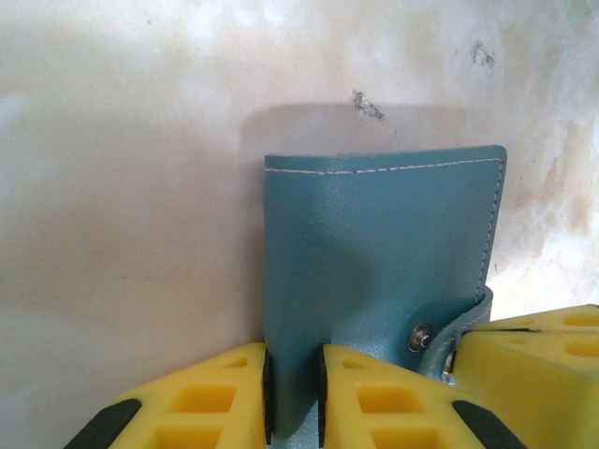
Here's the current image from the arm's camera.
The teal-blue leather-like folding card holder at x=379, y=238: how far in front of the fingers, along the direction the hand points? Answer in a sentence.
To be level with the teal-blue leather-like folding card holder, the gripper must still advance 0.006 metres.

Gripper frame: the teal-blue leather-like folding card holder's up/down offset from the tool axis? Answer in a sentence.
Looking through the wrist camera, the vertical separation between the gripper's forward line and the teal-blue leather-like folding card holder is 0.032 metres up.

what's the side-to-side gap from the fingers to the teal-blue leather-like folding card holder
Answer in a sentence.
The sideways correction needed to align the end effector with the teal-blue leather-like folding card holder is 0.019 metres right.

